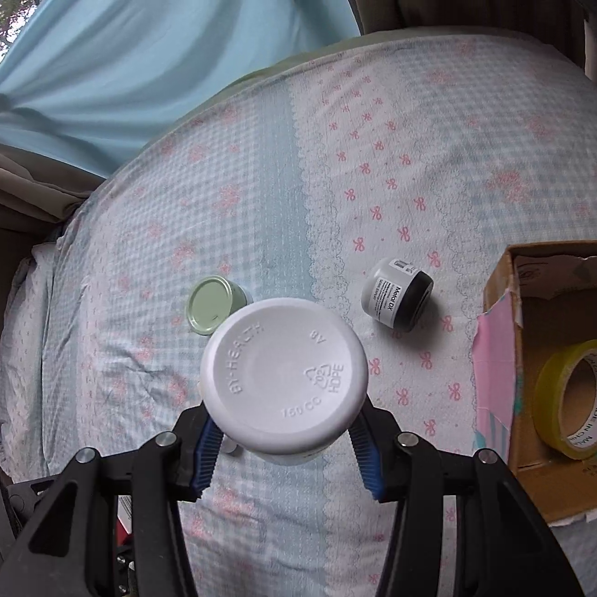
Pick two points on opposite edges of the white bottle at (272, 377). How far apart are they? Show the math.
Actual size ≈ 5.2 cm
Edge pixels: (201, 362), (365, 398)
Size in pixels = √((365 − 201)² + (398 − 362)²) = 168 px
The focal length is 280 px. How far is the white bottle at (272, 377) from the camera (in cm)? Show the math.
Depth = focal length × actual size / size in pixels = 280 × 5.2 / 168 = 8.7 cm
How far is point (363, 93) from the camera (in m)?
0.299
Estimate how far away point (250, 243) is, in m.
0.341
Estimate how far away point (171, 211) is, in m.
0.436
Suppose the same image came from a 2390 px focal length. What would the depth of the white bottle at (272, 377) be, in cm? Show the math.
Depth = focal length × actual size / size in pixels = 2390 × 5.2 / 168 = 74.0 cm
